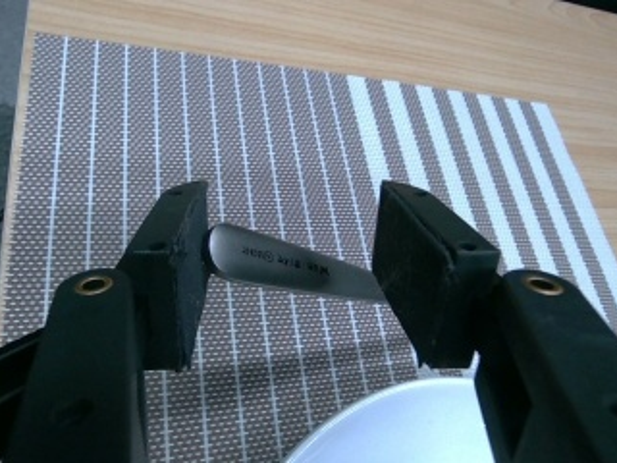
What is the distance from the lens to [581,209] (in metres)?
0.258

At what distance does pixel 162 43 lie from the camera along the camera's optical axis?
0.190 metres

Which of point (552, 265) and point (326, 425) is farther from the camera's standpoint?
point (552, 265)

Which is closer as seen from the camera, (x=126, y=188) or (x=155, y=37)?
(x=126, y=188)

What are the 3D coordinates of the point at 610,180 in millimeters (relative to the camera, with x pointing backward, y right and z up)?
(-282, 189, 32)

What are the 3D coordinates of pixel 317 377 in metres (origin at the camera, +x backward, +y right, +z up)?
(-0.158, 0.003, -0.055)

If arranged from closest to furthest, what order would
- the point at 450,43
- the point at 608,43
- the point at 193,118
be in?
1. the point at 193,118
2. the point at 450,43
3. the point at 608,43

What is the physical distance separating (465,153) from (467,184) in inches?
0.81

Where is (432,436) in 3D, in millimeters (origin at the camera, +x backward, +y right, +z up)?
(-159, 45, -76)

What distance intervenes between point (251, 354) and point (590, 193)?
0.234 meters

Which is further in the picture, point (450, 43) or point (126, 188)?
point (450, 43)

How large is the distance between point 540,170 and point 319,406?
0.196 metres

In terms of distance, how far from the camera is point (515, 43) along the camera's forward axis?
0.308 m

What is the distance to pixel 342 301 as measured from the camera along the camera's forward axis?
0.174 meters

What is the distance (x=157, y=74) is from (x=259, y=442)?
158 mm

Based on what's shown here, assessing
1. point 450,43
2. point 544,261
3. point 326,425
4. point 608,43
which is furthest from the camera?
point 608,43

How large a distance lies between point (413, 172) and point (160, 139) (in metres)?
0.125

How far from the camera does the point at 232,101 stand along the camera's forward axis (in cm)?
19.2

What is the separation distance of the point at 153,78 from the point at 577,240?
239mm

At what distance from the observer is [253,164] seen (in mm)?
183

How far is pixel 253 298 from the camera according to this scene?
16.0 cm

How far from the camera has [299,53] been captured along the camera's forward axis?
0.221m

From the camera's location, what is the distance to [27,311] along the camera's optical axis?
12.9 cm
